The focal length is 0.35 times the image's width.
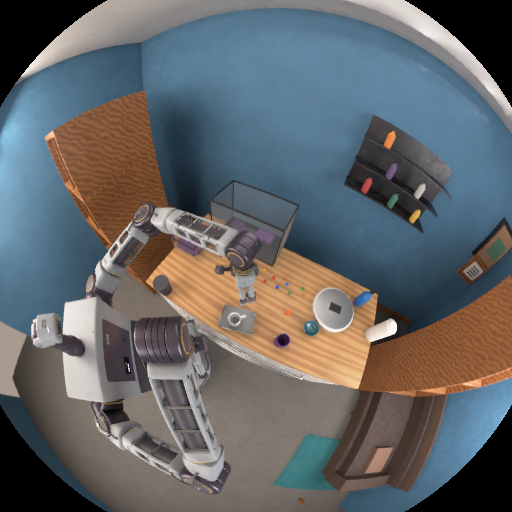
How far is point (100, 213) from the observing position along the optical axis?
863mm

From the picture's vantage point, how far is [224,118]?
48.76 inches

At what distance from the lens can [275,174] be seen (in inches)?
58.76

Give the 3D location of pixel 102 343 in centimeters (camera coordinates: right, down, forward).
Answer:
(-48.1, 27.4, 36.4)

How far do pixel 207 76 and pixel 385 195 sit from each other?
177.0cm

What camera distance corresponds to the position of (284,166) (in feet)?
4.57

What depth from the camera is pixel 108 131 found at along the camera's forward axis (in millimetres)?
617

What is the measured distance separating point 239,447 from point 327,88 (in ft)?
10.20

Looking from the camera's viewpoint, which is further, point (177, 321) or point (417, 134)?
point (417, 134)

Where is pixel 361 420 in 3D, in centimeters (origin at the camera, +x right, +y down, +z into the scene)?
(108.8, 169.6, 103.9)

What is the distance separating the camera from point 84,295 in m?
1.65

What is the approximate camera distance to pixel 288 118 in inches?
41.32

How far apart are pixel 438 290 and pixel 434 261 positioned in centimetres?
55.4

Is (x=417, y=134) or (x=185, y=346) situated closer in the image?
(x=185, y=346)

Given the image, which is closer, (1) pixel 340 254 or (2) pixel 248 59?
(2) pixel 248 59

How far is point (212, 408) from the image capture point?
4.181ft

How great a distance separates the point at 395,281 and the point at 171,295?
7.427 feet

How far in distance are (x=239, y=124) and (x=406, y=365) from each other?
261.3 cm

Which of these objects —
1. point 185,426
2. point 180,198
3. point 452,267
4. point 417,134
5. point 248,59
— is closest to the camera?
point 185,426

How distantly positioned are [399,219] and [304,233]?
3.267 ft

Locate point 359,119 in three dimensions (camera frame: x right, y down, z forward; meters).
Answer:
(0.702, -0.926, 0.814)

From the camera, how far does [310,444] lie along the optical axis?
105.7 centimetres

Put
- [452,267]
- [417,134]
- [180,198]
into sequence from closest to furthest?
[417,134]
[452,267]
[180,198]
